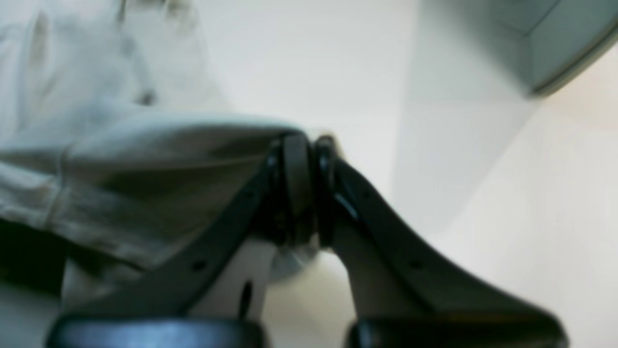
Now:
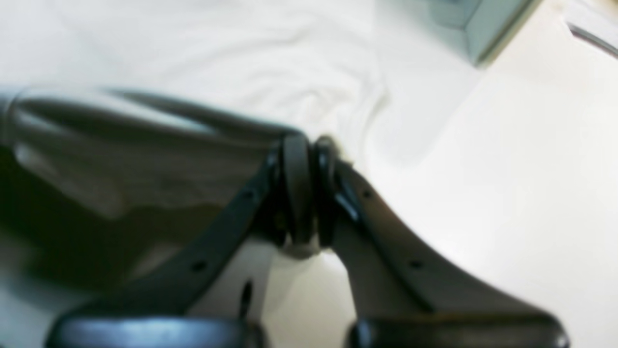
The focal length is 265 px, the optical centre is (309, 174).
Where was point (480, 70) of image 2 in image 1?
[533, 102]
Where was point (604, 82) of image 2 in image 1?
out of view
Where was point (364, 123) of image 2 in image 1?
[391, 171]
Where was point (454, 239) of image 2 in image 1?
hidden
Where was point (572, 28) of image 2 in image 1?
out of view
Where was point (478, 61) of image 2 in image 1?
[533, 92]
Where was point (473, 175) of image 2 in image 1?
[513, 247]
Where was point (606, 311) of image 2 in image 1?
out of view
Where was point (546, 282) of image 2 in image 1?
out of view
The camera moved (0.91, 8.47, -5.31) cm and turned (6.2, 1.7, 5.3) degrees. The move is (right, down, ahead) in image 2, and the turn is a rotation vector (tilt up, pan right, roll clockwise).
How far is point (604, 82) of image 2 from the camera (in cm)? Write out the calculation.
Same point in image 1: out of view, so can't triangulate
Estimated depth ≈ 46.5 cm
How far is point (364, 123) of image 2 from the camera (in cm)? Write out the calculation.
Same point in image 1: (391, 171)
Lens distortion: small
Corrected for the turn = (391, 171) rotated by (-6.2, -1.7, -5.3) degrees = (383, 192)
Parallax in y = 192 - 123 = 69 px
Pixels from centre = 192 - 174 = 18 px
Depth = (focal length × move down - pixels from centre × move ahead) / parallax = (265 × 8.47 - 18 × (-5.31)) / 69 = (2244.55 - (-95.58)) / 69 = 2340.13 / 69 = 33.9 cm
